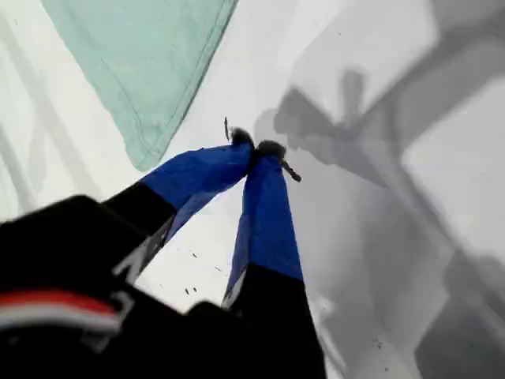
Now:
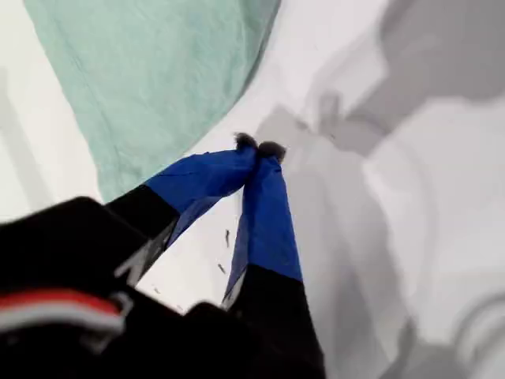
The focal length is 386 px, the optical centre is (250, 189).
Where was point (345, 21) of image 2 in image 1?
out of view
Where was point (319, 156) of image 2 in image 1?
[320, 61]
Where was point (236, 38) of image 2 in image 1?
out of view
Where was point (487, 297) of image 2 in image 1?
out of view
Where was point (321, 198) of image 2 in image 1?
[330, 110]
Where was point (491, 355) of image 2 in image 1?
out of view
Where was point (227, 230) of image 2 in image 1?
hidden
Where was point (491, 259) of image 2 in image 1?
out of view
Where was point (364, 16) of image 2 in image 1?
out of view
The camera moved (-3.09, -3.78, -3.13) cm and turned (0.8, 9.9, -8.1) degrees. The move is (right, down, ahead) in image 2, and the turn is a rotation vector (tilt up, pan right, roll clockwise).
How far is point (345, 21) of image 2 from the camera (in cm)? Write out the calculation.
In image 1: out of view, so can't triangulate
Estimated depth ≈ 21.2 cm
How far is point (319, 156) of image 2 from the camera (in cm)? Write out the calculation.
In image 1: (320, 61)
Lens distortion: small
Corrected for the turn = (320, 61) rotated by (-0.8, -9.9, 8.1) degrees = (269, 76)
Parallax in y = 76 - 156 = -80 px
Pixels from centre = 76 - 189 = -113 px
Depth = (focal length × move down - pixels from centre × move ahead) / parallax = (386 × (-3.78) - (-113) × (-3.13)) / (-80) = (-1459.08 - 353.69) / (-80) = -1812.77 / (-80) = 22.7 cm
